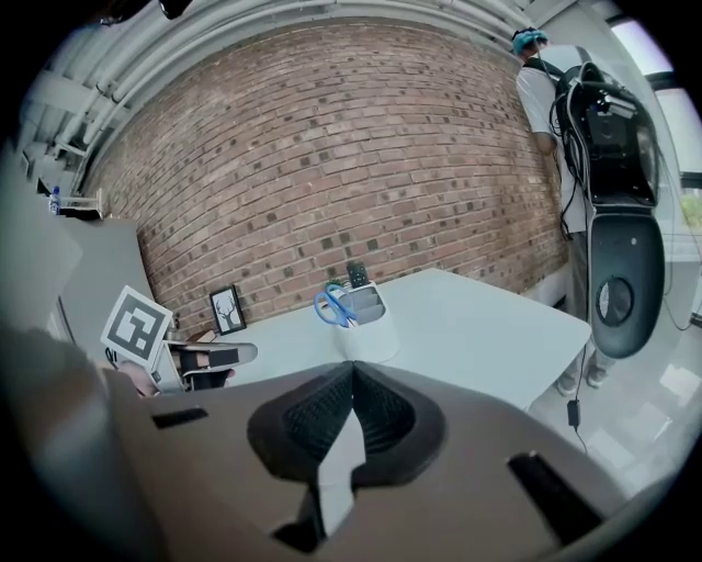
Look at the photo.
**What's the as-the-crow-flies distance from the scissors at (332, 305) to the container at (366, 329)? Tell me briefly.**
Somewhere around 2.9 inches.

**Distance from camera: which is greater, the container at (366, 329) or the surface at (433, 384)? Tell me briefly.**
The container at (366, 329) is the farther one.

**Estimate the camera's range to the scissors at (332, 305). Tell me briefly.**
Somewhere near 11.3 inches.

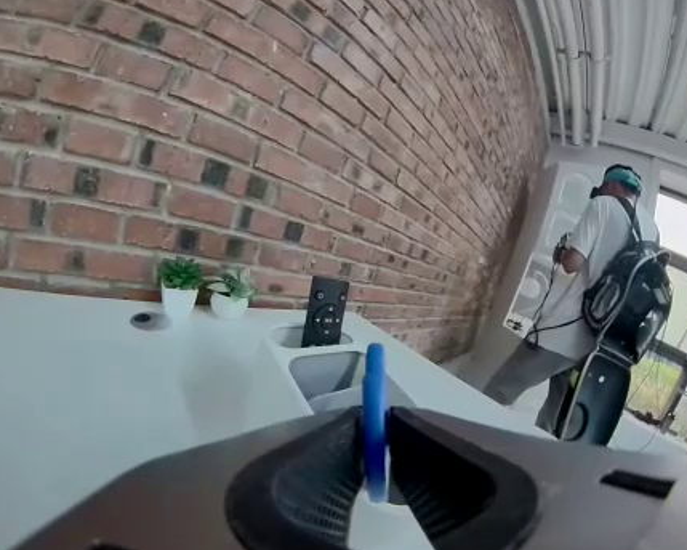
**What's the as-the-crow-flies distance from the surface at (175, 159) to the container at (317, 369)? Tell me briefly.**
Somewhere around 15.2 inches.

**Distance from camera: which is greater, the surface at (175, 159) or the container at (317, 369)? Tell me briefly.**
The surface at (175, 159) is the farther one.

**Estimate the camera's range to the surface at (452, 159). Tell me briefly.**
Somewhere near 31.3 inches.

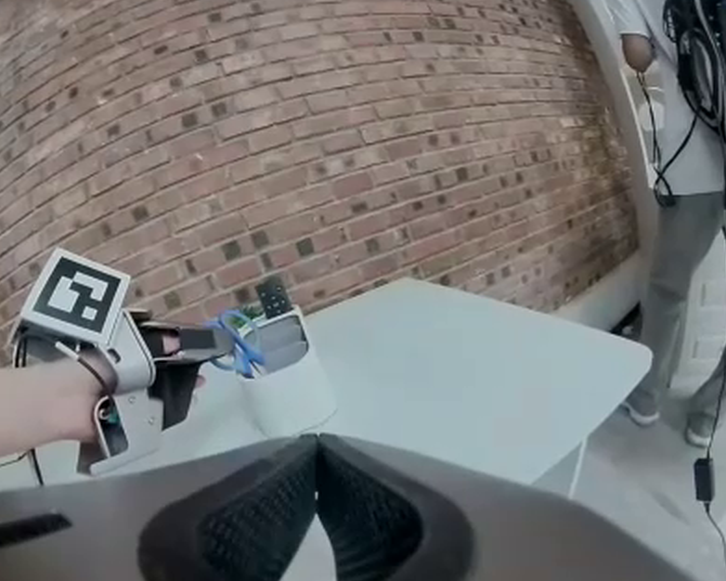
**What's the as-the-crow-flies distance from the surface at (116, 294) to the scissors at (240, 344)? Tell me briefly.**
Somewhere around 5.9 inches.

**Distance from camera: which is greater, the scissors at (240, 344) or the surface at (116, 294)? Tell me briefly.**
The scissors at (240, 344) is the farther one.

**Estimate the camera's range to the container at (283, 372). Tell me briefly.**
Somewhere near 10.8 inches.

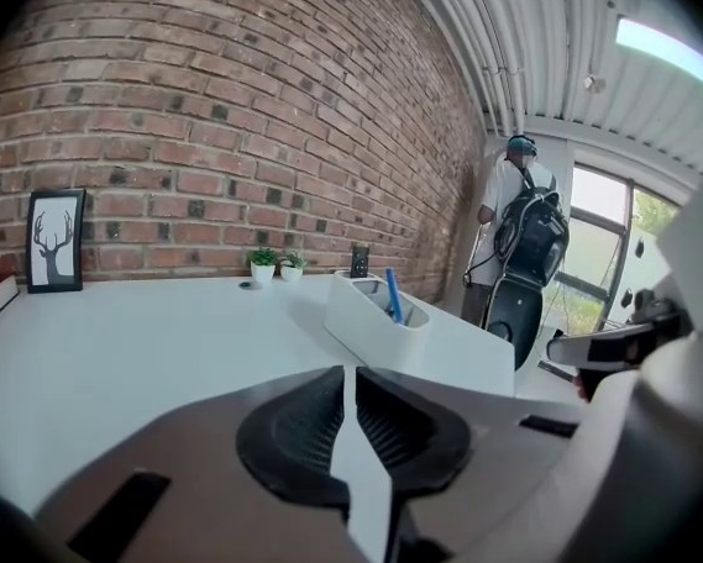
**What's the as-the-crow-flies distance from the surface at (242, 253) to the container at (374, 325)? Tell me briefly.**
Somewhere around 16.4 inches.

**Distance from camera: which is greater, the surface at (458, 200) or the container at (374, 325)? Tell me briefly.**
The surface at (458, 200) is the farther one.

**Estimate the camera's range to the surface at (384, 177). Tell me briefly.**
Somewhere near 29.4 inches.

